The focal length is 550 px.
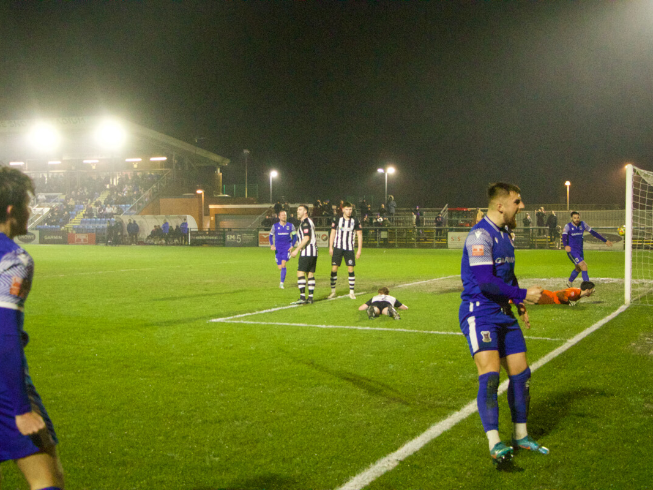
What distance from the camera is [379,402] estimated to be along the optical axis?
536 cm

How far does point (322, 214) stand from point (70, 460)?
121 feet

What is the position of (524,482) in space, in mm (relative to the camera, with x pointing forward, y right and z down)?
(3708, 1316, 1585)

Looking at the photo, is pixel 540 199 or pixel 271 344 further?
pixel 540 199

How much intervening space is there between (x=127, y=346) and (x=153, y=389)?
2339mm

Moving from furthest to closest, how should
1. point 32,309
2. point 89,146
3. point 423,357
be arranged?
point 89,146
point 32,309
point 423,357

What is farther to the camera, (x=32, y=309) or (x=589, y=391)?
(x=32, y=309)

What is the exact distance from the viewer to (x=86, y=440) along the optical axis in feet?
14.4

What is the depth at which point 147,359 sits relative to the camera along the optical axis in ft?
23.4

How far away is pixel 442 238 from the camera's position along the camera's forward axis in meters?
37.6

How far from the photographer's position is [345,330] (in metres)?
9.12

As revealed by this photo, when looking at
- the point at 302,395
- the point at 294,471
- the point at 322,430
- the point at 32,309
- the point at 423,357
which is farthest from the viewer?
the point at 32,309

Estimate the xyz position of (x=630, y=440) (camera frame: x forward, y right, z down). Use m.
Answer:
(4.42, 2.40, 1.55)

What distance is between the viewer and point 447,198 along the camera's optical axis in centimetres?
7112

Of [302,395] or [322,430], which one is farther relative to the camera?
[302,395]

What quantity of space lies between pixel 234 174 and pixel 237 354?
69609mm

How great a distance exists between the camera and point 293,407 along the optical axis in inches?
204

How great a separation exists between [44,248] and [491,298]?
39240mm

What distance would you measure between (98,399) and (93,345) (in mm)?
2704

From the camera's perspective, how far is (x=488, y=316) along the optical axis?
13.4ft

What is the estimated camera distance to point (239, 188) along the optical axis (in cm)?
6232

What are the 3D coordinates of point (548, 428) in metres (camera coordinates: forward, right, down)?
(4.72, 1.88, 1.55)

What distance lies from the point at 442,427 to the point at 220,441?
6.03 feet
